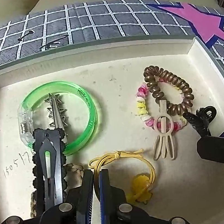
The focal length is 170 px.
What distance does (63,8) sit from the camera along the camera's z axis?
0.28m

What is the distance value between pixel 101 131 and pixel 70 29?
177mm

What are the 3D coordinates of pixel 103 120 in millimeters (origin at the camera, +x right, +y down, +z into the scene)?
(-8, 8, 161)

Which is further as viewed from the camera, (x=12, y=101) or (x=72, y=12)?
(x=72, y=12)

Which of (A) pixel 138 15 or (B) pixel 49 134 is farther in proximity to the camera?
(A) pixel 138 15

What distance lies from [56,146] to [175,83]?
13.2 centimetres

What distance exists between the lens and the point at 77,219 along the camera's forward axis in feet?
0.21

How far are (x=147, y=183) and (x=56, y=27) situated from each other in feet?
0.84

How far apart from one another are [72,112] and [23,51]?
13.4cm

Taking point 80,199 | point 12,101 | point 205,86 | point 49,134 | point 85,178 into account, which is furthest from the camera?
point 205,86

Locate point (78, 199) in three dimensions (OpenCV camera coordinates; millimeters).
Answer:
(-17, 46, 79)

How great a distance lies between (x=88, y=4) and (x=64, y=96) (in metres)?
0.23

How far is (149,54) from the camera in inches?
8.17

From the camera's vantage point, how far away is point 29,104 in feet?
0.52

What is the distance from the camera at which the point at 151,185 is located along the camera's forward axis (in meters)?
0.13

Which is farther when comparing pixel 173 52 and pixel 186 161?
pixel 173 52

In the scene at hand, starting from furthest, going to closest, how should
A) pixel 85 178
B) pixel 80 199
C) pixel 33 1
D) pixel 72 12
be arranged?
pixel 33 1 > pixel 72 12 > pixel 85 178 > pixel 80 199

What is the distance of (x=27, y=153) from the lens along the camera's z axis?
0.14 metres

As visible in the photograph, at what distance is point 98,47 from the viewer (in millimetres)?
180

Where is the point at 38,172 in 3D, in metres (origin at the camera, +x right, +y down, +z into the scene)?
(-0.058, 0.047, 0.119)

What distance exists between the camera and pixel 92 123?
0.488ft

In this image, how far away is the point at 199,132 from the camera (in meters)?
0.15

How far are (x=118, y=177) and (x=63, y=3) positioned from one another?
0.58m
